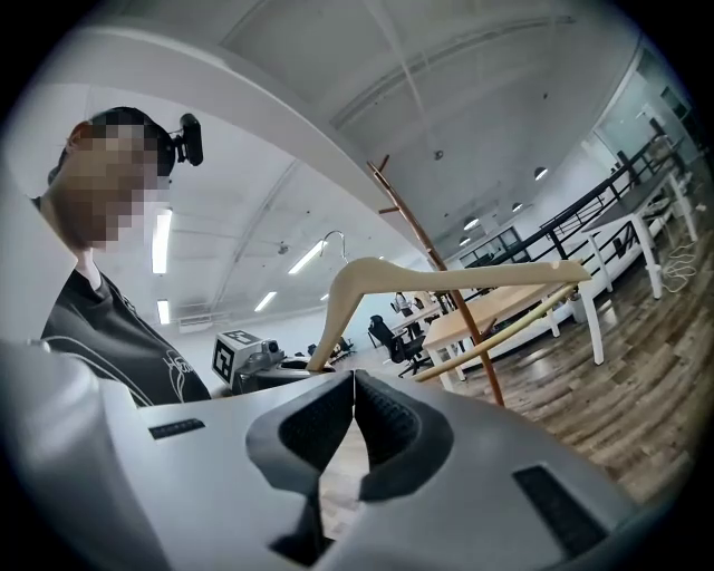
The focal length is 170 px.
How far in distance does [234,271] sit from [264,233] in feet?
3.826

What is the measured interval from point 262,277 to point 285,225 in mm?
2082

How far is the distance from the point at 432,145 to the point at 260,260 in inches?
182.21

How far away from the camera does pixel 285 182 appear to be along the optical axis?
2.169m

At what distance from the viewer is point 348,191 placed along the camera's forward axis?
1.382 m

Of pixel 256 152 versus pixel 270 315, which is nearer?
pixel 256 152

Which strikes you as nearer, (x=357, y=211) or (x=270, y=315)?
(x=357, y=211)

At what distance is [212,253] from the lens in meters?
2.648

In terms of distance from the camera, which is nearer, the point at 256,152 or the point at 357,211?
the point at 256,152

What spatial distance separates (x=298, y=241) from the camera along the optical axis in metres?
3.971

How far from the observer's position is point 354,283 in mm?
202

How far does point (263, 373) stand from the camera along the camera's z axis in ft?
0.673

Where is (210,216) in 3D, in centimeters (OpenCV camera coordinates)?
(-224.8, -104.8, 200.7)

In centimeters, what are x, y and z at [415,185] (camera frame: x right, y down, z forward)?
(139.0, -234.1, 351.9)

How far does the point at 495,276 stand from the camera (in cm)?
14.4

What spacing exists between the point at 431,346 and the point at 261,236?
140.89 inches

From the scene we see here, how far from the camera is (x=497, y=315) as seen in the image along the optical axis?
83.2cm
